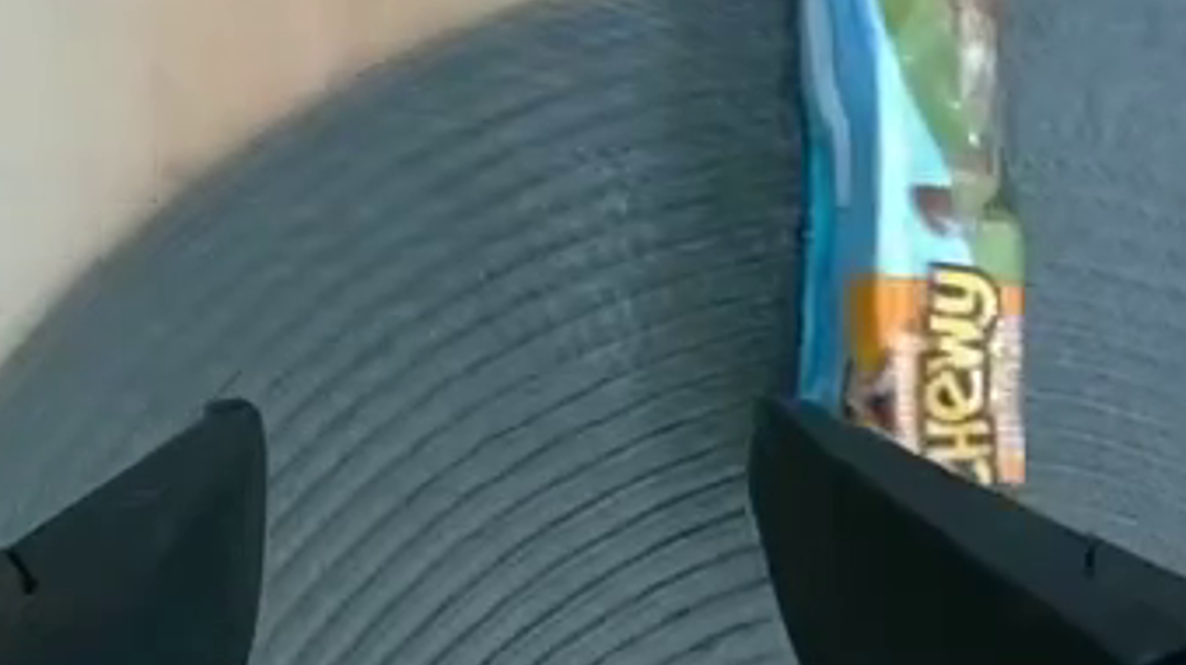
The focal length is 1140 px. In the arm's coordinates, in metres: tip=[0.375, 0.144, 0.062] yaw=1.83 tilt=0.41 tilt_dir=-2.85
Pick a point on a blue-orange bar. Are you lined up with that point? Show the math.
Blue-orange bar: pixel (911, 239)
Where the gripper would land: (508, 412)
Gap right in the picture ~ 0.055 m
Gap up in the picture ~ 0.025 m
Picture right, in the arm's axes = (cos(yaw), sin(yaw)) = (cos(1.83), sin(1.83)) = (-0.256, 0.967)
Picture up, in the arm's axes = (-sin(yaw), cos(yaw)) = (-0.967, -0.256)
Move = gap right * picture right + gap up * picture up = 0.055 * (-0.256, 0.967) + 0.025 * (-0.967, -0.256) = (-0.038, 0.047) m
New position = tip + move = (0.375, 0.144) + (-0.038, 0.047) = (0.337, 0.191) m
Distance to move = sqrt((-0.038)**2 + 0.047**2) = 0.060 m
Lined up (within 0.02 m)? 0.060 >= 0.02, so no
